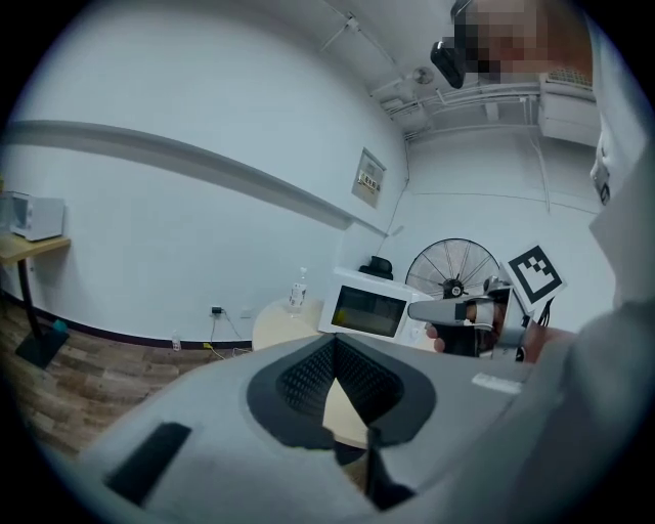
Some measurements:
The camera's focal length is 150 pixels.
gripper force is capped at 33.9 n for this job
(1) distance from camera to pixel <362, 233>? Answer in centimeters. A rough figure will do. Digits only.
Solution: 173
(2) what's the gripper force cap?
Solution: 33.9 n
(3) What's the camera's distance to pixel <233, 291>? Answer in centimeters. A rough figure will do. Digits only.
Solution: 109
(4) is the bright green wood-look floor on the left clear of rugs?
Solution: the floor is brown, not green
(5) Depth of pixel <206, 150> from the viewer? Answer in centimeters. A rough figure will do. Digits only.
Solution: 68
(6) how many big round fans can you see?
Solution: there's one big round fan.
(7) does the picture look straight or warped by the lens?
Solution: it's warped like a fisheye shot, with dark rounded corners.
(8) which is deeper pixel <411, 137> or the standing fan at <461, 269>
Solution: pixel <411, 137>
